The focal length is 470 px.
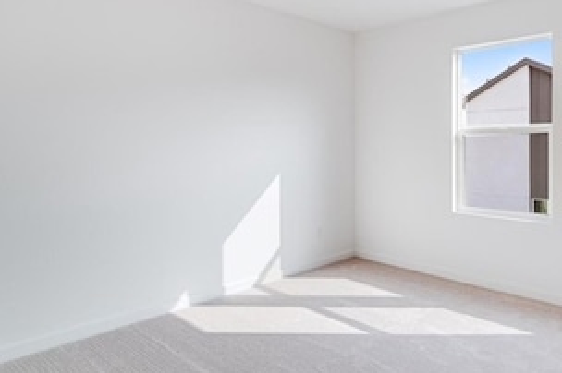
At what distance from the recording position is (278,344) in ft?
10.7

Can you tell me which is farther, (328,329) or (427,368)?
(328,329)

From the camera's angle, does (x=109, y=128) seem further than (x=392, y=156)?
No

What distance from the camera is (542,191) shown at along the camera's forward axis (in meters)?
3.67

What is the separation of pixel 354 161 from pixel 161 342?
8.87 feet

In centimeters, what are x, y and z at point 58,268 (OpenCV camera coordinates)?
(-135, 48, 348)

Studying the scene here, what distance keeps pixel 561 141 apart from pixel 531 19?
106 cm

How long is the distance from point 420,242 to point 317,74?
2.01 meters

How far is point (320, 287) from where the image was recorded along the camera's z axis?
4340 millimetres

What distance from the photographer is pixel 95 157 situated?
3557 mm

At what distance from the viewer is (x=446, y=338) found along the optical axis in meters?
3.10

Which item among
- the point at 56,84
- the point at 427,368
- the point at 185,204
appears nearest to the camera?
the point at 427,368

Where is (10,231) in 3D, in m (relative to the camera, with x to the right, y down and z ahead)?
(-1.54, 0.23, 3.27)

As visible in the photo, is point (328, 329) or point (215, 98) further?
point (215, 98)

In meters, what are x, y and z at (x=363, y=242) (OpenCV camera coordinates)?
(0.95, 0.61, 5.27)

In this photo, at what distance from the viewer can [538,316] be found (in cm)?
330

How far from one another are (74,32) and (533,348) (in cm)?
361

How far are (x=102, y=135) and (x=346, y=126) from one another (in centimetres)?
249

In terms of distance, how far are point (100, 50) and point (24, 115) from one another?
2.07 feet

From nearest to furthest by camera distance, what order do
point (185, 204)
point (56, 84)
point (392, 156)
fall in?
point (56, 84), point (185, 204), point (392, 156)

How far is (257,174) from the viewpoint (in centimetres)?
445

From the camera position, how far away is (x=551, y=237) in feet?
11.5

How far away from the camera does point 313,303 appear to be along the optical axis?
3945 millimetres
